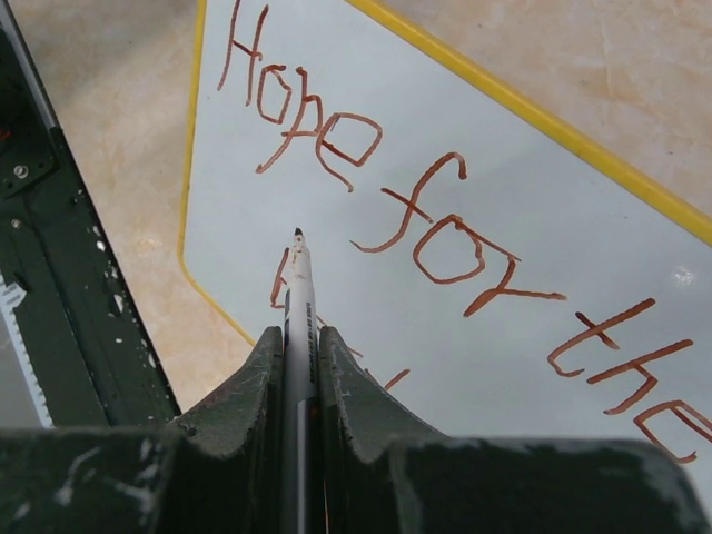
How far is the surface at x=520, y=135 from the surface at x=480, y=343 in inches? -> 4.1
Which sits further from the lens, the surface at x=520, y=135 or the surface at x=345, y=357? -> surface at x=520, y=135
Compute the depth of the surface at x=61, y=47 in camera coordinates. Use inches. -> 19.5
depth from camera for the surface at x=622, y=65
Use inches. -> 16.1
Find the distance between the surface at x=345, y=357 and the surface at x=310, y=95. Use inches. -> 6.4
